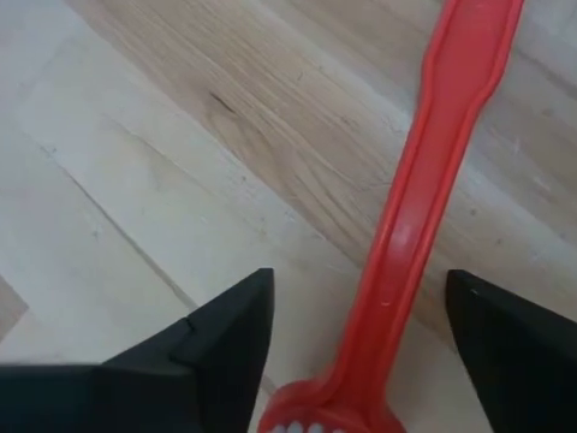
Relative to the camera, the surface at [553, 162] sits at a depth of 0.096 m.
Relative to the camera, the surface at [210, 147] sits at a depth of 0.121 m.
Relative to the camera, the surface at [445, 175] sits at a depth of 0.094 m.
Relative to the camera, the surface at [182, 160] sits at a depth of 0.123 m.
Relative to the camera, the surface at [441, 236] sits at a depth of 0.103 m.
